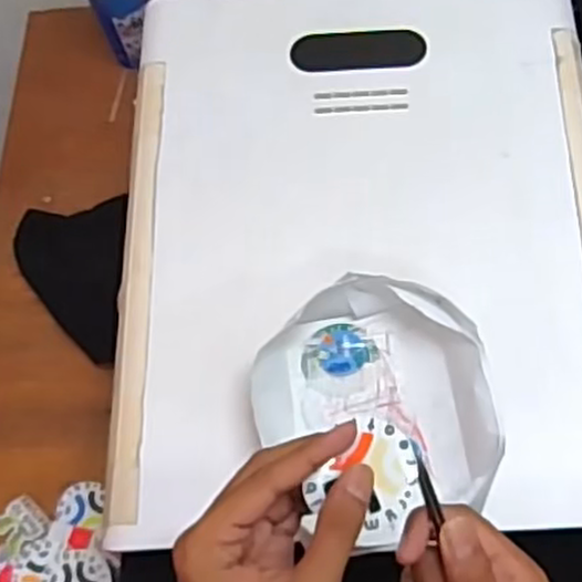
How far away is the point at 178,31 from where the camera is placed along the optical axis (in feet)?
2.453

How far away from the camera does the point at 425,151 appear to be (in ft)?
2.189

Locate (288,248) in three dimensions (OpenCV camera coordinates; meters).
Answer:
(-0.001, -0.035, 0.650)

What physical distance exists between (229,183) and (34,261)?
0.275 m

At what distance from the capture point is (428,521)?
0.397 meters

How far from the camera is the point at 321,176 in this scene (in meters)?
0.672

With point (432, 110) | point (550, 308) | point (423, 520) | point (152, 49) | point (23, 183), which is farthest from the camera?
point (23, 183)

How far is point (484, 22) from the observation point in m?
0.708

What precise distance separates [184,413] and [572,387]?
0.292 m

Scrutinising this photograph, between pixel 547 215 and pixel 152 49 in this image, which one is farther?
pixel 152 49

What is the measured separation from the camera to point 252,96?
0.710m

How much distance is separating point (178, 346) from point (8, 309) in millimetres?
283

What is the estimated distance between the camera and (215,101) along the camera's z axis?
711 mm

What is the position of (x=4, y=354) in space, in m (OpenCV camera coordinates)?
(-0.281, 0.063, 0.824)

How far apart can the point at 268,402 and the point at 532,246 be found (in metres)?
0.242

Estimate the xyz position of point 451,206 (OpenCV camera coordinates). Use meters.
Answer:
(0.133, -0.070, 0.647)

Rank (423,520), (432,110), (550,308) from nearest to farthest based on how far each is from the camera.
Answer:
(423,520) → (550,308) → (432,110)

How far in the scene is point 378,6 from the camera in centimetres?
73.3

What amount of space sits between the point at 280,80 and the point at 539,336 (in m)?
0.324

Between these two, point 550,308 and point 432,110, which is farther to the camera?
point 432,110

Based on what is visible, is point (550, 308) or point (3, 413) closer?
point (550, 308)

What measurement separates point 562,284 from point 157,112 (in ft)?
1.245

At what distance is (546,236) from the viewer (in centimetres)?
62.3
